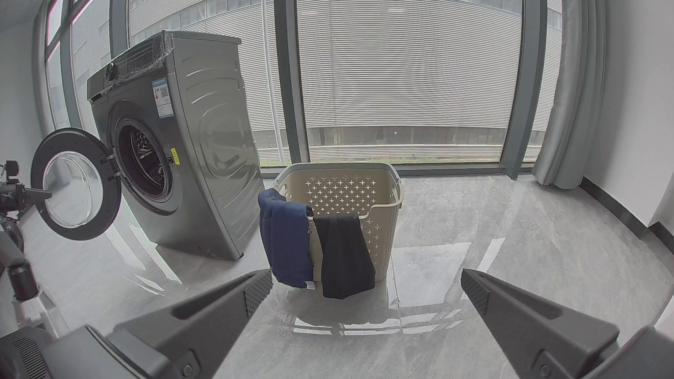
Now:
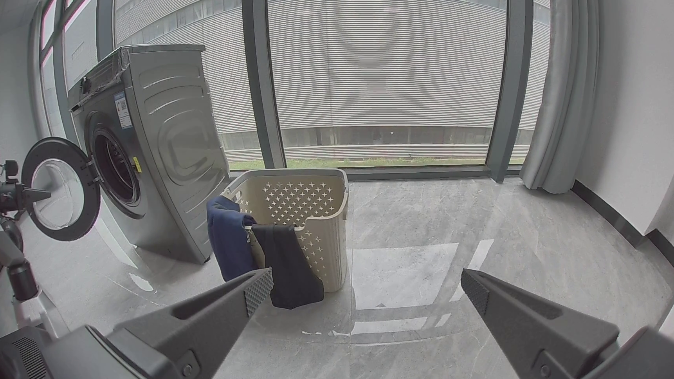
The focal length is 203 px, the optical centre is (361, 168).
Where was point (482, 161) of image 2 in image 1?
[496, 159]
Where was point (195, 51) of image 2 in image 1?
[233, 43]
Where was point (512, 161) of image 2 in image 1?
[526, 159]
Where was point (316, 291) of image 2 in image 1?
[370, 279]
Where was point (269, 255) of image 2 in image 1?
[330, 244]
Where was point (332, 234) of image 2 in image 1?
[391, 222]
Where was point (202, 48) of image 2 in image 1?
[239, 41]
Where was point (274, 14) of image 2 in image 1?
[303, 12]
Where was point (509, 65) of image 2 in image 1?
[523, 68]
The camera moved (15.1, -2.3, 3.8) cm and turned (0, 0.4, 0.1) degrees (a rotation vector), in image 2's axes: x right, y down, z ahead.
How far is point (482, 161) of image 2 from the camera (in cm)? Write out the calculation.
In image 1: (496, 159)
Lens distortion: too large to triangulate
Depth by eye ≈ 137.9 cm
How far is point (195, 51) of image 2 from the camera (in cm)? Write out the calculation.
In image 1: (233, 43)
Lens distortion: too large to triangulate
Depth by eye ≈ 60.3 cm
